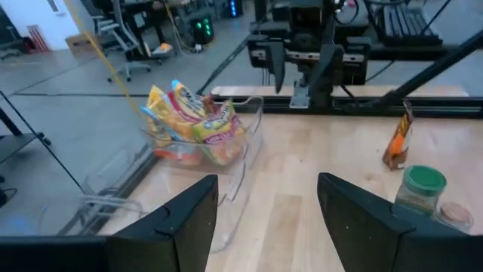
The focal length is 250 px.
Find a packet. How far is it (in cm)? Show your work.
Pixel: (395, 156)
Edges: (392, 169), (405, 100)
Apparent span = sqrt((405 - 392)^2 + (169 - 100)^2) = 70 px
Physical span ≈ 13.0 cm
Depth = focal length * physical span / apparent span = 250 * 13.0 / 70 = 46.4 cm
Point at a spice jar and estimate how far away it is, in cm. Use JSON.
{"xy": [423, 184], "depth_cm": 29.4}
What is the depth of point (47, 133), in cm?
269.8
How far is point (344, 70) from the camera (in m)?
0.37
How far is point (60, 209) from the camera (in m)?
1.69
